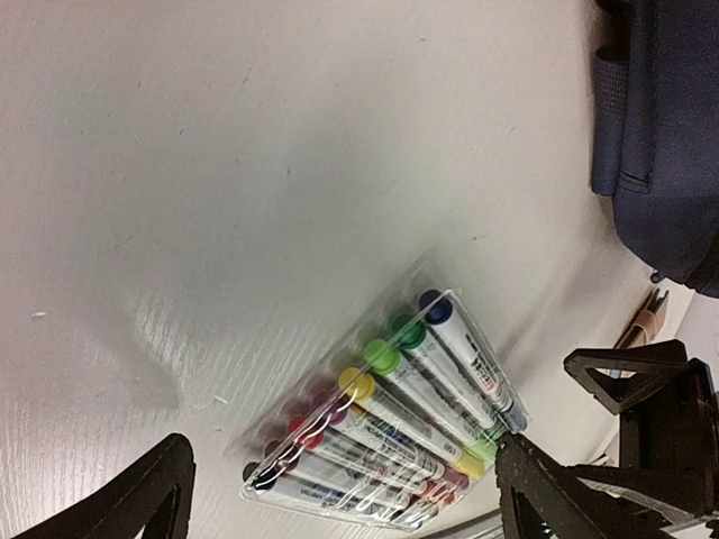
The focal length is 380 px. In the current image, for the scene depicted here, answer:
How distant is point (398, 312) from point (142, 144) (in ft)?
0.316

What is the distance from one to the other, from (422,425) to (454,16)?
0.499ft

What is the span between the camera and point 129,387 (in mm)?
94

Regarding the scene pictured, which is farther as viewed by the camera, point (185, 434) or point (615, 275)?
point (615, 275)

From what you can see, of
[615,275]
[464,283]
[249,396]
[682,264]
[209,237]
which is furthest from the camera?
[615,275]

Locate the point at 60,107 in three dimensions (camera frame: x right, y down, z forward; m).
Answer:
(-0.063, -0.034, 0.062)

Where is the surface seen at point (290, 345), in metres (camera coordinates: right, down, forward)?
(-0.018, 0.025, 0.115)

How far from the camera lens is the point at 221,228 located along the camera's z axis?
0.092 metres

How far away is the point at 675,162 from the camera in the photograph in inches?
4.47

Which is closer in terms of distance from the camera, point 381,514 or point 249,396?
point 249,396

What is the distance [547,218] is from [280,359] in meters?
0.130

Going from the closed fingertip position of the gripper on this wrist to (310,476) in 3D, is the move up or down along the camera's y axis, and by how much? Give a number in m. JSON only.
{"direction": "down", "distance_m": 0.028}

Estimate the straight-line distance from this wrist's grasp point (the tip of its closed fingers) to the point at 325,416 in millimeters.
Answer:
28

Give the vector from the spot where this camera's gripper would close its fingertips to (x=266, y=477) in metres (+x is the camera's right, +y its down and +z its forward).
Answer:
(-0.029, 0.023, 0.022)

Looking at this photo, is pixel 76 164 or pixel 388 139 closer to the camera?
pixel 76 164

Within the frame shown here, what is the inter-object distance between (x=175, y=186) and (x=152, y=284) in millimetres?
25

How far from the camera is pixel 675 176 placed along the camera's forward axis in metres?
0.118

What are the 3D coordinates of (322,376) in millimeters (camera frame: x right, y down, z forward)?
(-9, 39, 126)

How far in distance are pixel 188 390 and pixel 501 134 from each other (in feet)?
0.443

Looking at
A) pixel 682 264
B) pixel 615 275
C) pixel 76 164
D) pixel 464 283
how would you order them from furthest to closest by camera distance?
pixel 615 275, pixel 682 264, pixel 464 283, pixel 76 164

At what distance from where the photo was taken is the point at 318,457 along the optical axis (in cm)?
12.5

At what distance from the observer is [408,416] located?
14.1 centimetres

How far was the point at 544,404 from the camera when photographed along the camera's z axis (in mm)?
251

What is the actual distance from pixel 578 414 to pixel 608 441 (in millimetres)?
418

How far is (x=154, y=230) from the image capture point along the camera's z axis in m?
0.083

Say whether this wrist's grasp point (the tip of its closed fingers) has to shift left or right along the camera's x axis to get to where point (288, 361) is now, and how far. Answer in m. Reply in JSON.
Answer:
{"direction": "left", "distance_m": 0.020}

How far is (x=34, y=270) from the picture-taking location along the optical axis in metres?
0.070
